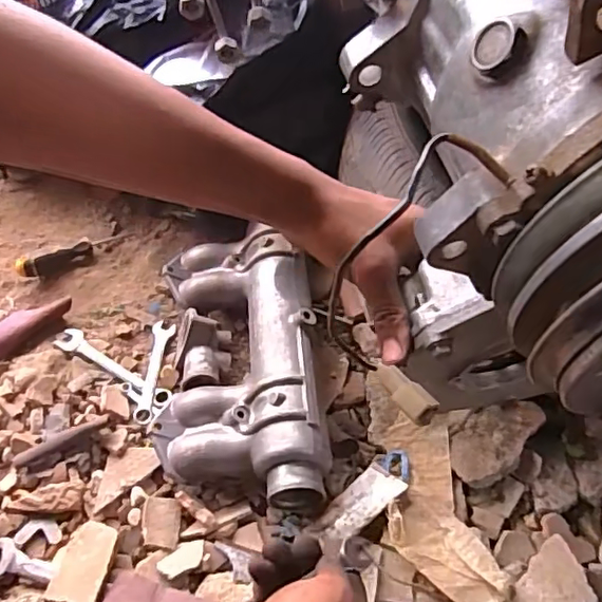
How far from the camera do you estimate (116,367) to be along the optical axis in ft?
2.297

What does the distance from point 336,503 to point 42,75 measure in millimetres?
444

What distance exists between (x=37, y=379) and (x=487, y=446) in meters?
0.498

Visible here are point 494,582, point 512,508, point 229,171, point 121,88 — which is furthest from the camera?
point 512,508

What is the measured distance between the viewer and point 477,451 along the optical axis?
620 mm

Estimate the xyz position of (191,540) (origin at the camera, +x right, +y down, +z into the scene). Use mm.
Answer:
(-103, 225, 566)

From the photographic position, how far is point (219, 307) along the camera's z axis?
74.3 cm

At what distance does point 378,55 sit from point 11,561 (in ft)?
1.790

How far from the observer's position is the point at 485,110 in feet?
0.675

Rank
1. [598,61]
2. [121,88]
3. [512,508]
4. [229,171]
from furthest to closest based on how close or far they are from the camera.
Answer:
[512,508]
[229,171]
[121,88]
[598,61]

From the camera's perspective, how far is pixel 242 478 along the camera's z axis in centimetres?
59.9

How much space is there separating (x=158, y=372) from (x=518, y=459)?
1.327 ft

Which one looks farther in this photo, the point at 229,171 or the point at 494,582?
the point at 494,582

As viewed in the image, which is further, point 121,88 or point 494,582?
point 494,582

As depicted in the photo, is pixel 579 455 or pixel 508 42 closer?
pixel 508 42

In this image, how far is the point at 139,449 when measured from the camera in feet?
2.066

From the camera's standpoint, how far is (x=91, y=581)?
20.76 inches

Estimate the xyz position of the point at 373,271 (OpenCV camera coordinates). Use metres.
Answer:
(0.043, -0.017, 0.360)

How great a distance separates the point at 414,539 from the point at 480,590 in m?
0.069

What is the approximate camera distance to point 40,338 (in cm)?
72.6

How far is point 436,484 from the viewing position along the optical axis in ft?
1.961

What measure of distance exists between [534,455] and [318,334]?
269mm

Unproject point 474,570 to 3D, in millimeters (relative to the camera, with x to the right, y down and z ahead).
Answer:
(153, 238, 531)
